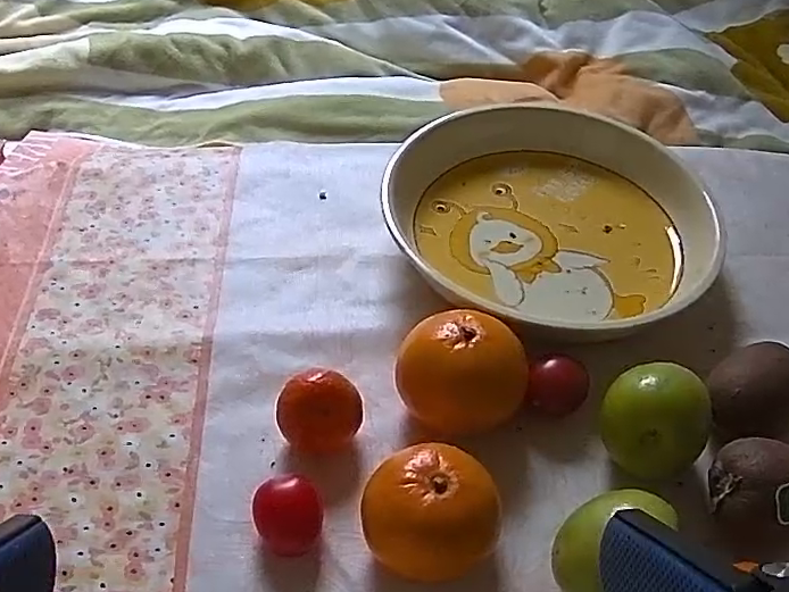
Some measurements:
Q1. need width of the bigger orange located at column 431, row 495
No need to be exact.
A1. 2 inches

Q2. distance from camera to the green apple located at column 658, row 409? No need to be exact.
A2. 14 inches

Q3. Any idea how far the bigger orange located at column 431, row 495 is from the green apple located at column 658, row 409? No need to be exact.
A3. 4 inches

